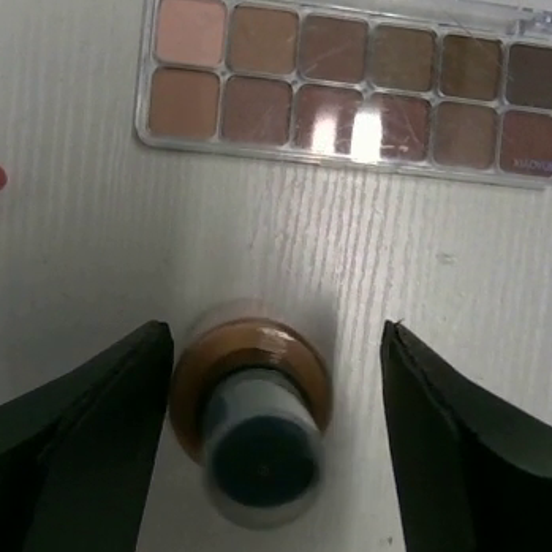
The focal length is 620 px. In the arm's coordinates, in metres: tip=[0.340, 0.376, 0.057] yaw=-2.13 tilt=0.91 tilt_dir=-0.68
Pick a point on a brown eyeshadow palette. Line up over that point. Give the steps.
Brown eyeshadow palette: at (274, 65)
Going straight down, the gripper lands at: (274, 337)
Gap right in the image ≈ 0.003 m
Gap up in the image ≈ 0.076 m
Image right, in the arm's axes = (cos(yaw), sin(yaw)) = (cos(-2.13), sin(-2.13)) = (-0.531, -0.848)
Image up, in the arm's axes = (-sin(yaw), cos(yaw)) = (0.848, -0.531)
Move = gap right × image right + gap up × image up = 0.003 × (-0.531, -0.848) + 0.076 × (0.848, -0.531) = (0.063, -0.043) m
Target = tip + move = (0.340, 0.376) + (0.063, -0.043) = (0.403, 0.333) m
Distance to move = √(0.063² + (-0.043)²) = 0.076 m
Already lined up (within 0.02 m)? 0.076 ≥ 0.02, so no
